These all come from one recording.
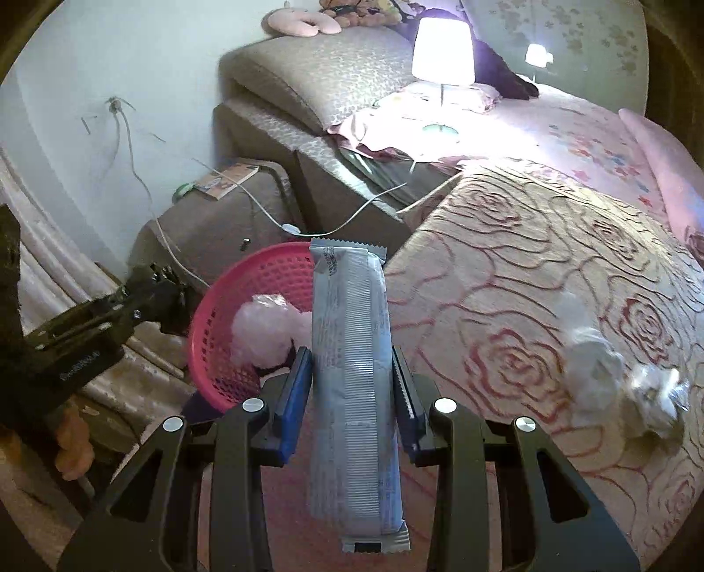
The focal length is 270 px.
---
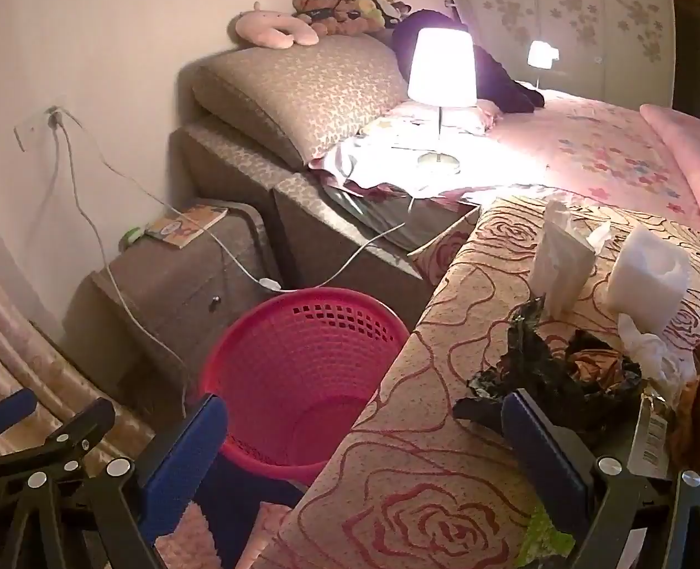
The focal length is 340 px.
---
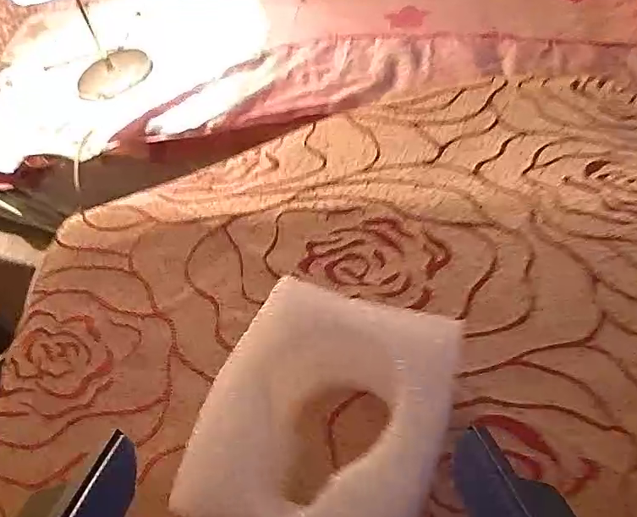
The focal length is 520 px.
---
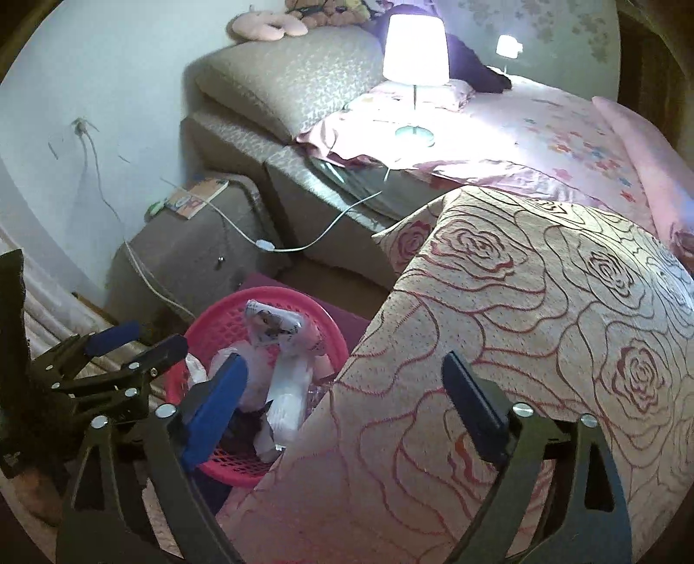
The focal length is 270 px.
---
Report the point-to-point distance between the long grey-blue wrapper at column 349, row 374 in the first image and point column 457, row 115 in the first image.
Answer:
The real-world distance between the long grey-blue wrapper at column 349, row 374 in the first image and point column 457, row 115 in the first image is approximately 96.2 centimeters.
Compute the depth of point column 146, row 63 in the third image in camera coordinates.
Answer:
The photo places point column 146, row 63 in the third image at a depth of 69.0 centimeters.
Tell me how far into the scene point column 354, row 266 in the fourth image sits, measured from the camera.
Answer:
The camera is separated from point column 354, row 266 in the fourth image by 86.9 centimeters.
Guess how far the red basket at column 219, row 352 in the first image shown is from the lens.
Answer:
The distance between the camera and the red basket at column 219, row 352 in the first image shown comes out to 30.1 centimeters.
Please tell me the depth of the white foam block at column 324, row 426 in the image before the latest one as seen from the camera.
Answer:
The camera is separated from the white foam block at column 324, row 426 in the image before the latest one by 17.4 centimeters.
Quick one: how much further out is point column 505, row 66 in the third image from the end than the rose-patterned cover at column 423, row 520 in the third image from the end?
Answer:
The range offset of point column 505, row 66 in the third image from the end beyond the rose-patterned cover at column 423, row 520 in the third image from the end is 252.5 centimeters.
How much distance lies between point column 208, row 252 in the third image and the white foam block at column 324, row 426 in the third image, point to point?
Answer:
The distance from point column 208, row 252 in the third image to the white foam block at column 324, row 426 in the third image is 9.7 centimeters.
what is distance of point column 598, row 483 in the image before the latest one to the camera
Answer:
The depth of point column 598, row 483 in the image before the latest one is 14.3 centimeters.
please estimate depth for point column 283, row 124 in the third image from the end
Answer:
Point column 283, row 124 in the third image from the end is at a depth of 86.2 centimeters.
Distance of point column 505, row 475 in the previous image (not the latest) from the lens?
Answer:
The z-distance from the camera to point column 505, row 475 in the previous image (not the latest) is 9.0 centimeters.
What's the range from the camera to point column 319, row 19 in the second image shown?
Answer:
The distance between the camera and point column 319, row 19 in the second image shown comes out to 112.7 centimeters.
